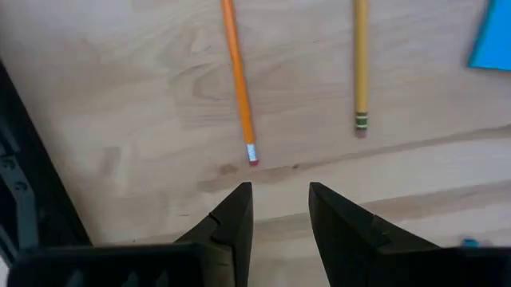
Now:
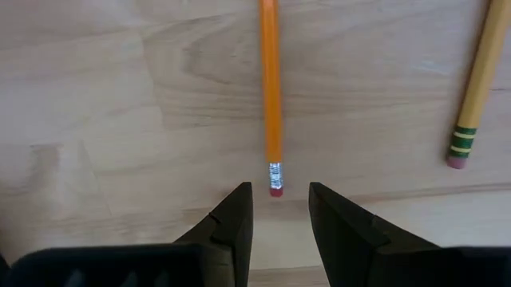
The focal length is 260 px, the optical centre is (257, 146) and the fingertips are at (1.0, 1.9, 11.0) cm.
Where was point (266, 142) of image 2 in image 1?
[244, 132]
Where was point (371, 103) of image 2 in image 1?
[303, 103]
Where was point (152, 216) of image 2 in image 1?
[179, 188]
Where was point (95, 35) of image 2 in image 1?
[140, 80]
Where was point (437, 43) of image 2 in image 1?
[333, 65]
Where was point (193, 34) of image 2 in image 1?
[197, 74]
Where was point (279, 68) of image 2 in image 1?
[246, 87]
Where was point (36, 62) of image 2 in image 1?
[107, 98]
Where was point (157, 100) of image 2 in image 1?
[178, 113]
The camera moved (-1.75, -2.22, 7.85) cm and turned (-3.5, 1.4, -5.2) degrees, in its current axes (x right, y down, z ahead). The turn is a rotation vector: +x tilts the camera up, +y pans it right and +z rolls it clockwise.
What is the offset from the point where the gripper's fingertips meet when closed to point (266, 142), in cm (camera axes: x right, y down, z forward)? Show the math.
In image 1: (244, 132)
Lens distortion: small
Corrected for the turn = (244, 132) rotated by (3.5, -1.4, 5.2) degrees = (240, 115)
Parallax in y = 115 - 142 = -27 px
Pixels from centre = 115 - 146 = -31 px
Depth = (focal length * move down - pixels from centre * move ahead) / parallax = (260 * (-2.22) - (-31) * 7.85) / (-27) = (-577.2 - (-243.35)) / (-27) = -333.85 / (-27) = 12.4 cm
Right of the camera = (x - centre x) * depth / focal length = (266 - 257) * 12.4 / 260 = 0.4 cm
Down from the camera = (y - centre y) * depth / focal length = (142 - 146) * 12.4 / 260 = -0.2 cm
From the fingertips = (right, down, depth) - fingertips = (0.4, -0.2, 12.4) - (1.0, 1.9, 11.0) = (-0.6, -2.1, 1.4) cm
Between the fingers? no
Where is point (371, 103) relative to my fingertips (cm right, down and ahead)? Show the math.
In image 1: (303, 103)
Lens distortion: small
Corrected for the turn = (303, 103) rotated by (3.5, -1.4, 5.2) degrees = (301, 91)
Parallax in x = 301 - 371 = -70 px
Pixels from centre = 301 - 257 = 44 px
Depth = (focal length * move right - pixels from centre * move ahead) / parallax = (260 * (-1.75) - 44 * 7.85) / (-70) = (-455 - 345.4) / (-70) = -800.4 / (-70) = 11.4 cm
Right of the camera = (x - centre x) * depth / focal length = (371 - 257) * 11.4 / 260 = 5.0 cm
Down from the camera = (y - centre y) * depth / focal length = (103 - 146) * 11.4 / 260 = -1.9 cm
From the fingertips = (right, down, depth) - fingertips = (5.0, -1.9, 11.4) - (1.0, 1.9, 11.0) = (4.0, -3.8, 0.4) cm
Between the fingers? no
